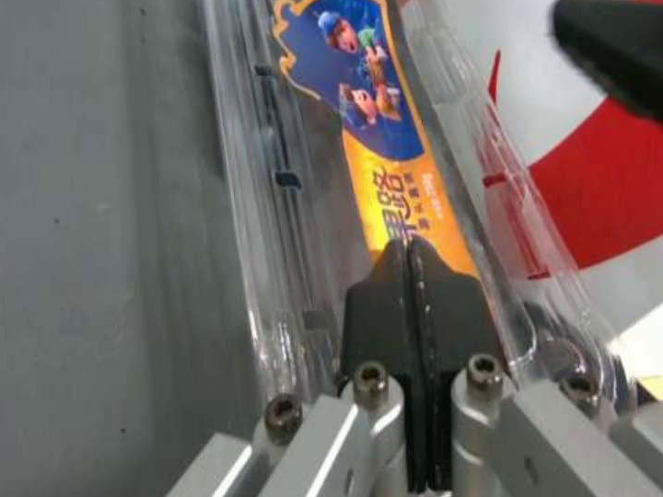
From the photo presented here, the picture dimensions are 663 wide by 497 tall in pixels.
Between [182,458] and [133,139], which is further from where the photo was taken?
[133,139]

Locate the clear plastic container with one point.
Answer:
(296, 175)

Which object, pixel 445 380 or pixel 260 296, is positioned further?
pixel 260 296

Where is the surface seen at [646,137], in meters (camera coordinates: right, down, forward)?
(0.135, -0.035, 0.180)

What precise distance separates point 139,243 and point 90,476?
4.7 centimetres

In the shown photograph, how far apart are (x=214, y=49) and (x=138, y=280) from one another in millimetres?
86

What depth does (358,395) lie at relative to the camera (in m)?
0.099

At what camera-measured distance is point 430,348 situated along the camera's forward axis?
0.109 metres

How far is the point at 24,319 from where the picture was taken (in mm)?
104

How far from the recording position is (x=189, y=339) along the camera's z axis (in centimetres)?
12.3

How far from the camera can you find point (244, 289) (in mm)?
141

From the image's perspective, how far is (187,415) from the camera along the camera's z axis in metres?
0.113

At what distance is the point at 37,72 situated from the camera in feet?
0.438

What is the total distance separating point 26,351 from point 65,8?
9.2 cm

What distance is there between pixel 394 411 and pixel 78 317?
7.5 cm

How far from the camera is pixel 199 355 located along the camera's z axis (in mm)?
122

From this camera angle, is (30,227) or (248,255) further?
(248,255)

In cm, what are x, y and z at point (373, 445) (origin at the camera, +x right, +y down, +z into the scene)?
(0.9, 3.1, 9.6)
